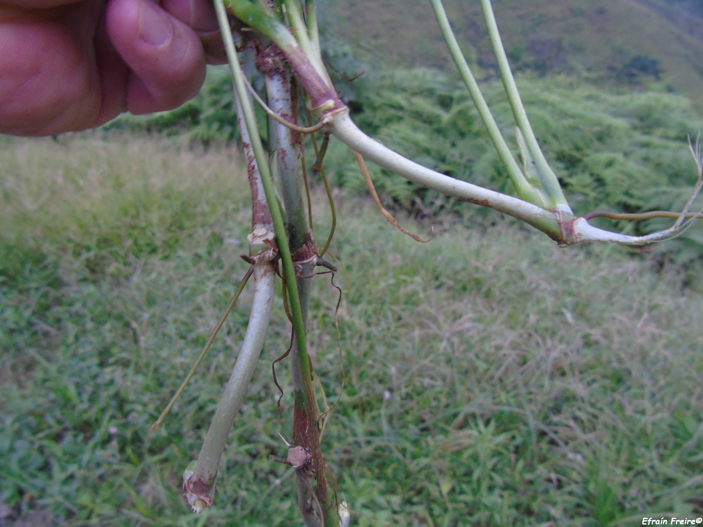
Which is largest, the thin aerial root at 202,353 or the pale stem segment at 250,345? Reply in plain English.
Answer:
It's the pale stem segment.
